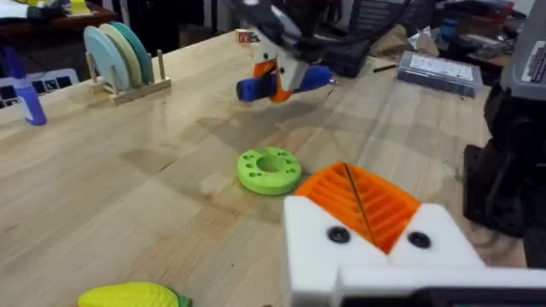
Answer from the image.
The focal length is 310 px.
- gripper opening for the green disc: 9 centimetres
- depth at the green disc: 45 centimetres
- the blue bottle at (27, 95) distance from the green disc at (268, 165): 37 centimetres
